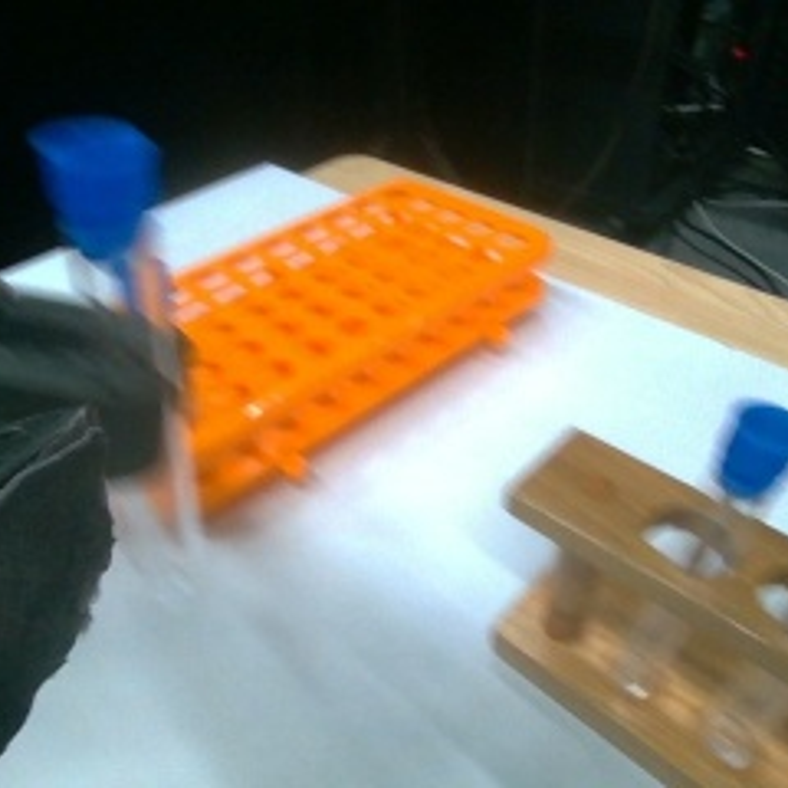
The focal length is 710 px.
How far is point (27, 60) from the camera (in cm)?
98.6
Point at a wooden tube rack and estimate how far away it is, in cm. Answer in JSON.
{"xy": [592, 500], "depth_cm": 19.2}
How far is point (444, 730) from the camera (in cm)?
23.2
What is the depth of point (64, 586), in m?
0.08
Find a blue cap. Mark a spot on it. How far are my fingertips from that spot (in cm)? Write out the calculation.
Where the fingertips would meet: at (435, 447), depth ≈ 11.2 cm
Blue cap: at (769, 435), depth ≈ 15.3 cm
Forward = object depth - fingertip depth = 15.3 - 11.2 = 4.1 cm
Right of the fingertips ≈ 7.5 cm
Down from the fingertips ≈ 0.0 cm
Straight-line distance = √(forward² + right² + down²) = √(4.1² + 7.5² + 0.0²) = 8.5 cm
